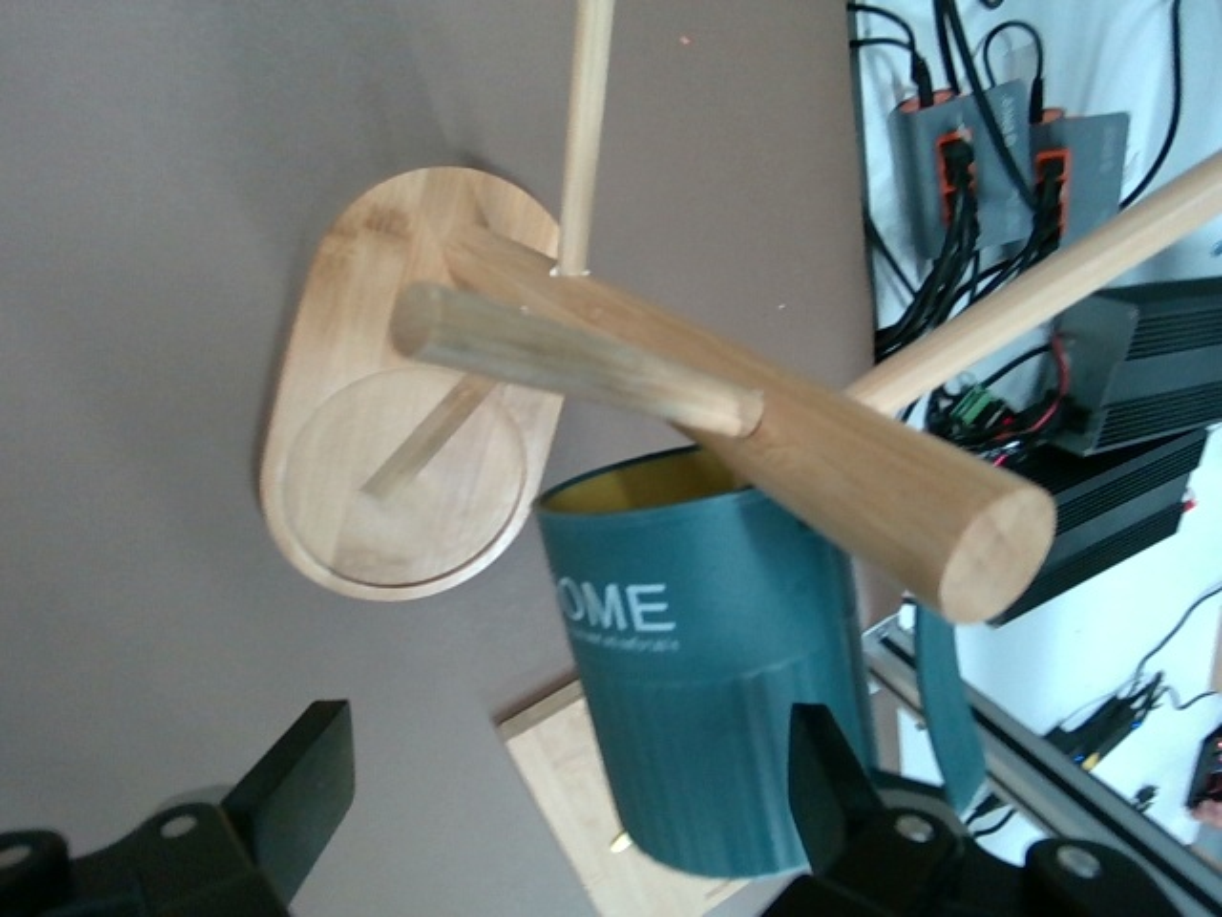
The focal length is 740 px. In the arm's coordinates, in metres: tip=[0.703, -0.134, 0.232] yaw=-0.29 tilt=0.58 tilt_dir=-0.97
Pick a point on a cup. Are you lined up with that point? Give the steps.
Cup: at (697, 669)
Spot straight below the gripper: (372, 419)
Error right in the image ≈ 0.029 m
Error up in the image ≈ 0.015 m (measured in the arm's xy plane; from this camera angle, the point appears below the landing spot)
Image right, in the arm's axes = (cos(yaw), sin(yaw)) = (cos(-0.29), sin(-0.29)) = (0.958, -0.286)
Image up, in the arm's axes = (-sin(yaw), cos(yaw)) = (0.286, 0.958)
Move = error right × image right + error up × image up = 0.029 × (0.958, -0.286) + 0.015 × (0.286, 0.958) = (0.032, 0.006) m
Goal = tip + move = (0.703, -0.134) + (0.032, 0.006) = (0.735, -0.128) m
Distance to move = √(0.032² + 0.006²) = 0.033 m
Lined up (within 0.02 m)? 0.033 ≥ 0.02, so no
